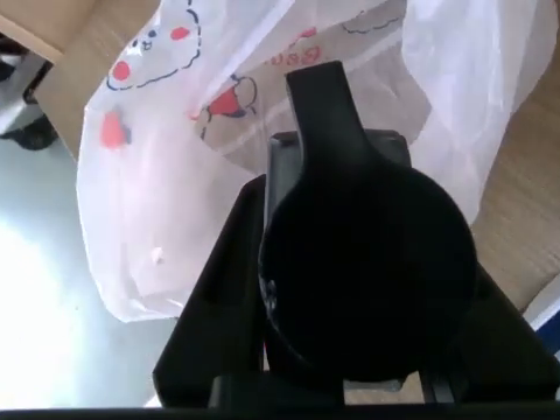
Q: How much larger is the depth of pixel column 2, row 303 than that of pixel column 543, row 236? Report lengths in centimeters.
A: 139
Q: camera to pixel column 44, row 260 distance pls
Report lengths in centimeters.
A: 157
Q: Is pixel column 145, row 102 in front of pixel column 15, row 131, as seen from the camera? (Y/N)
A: Y.
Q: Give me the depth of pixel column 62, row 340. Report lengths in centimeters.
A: 142
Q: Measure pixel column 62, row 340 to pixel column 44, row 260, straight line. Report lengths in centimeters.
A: 35
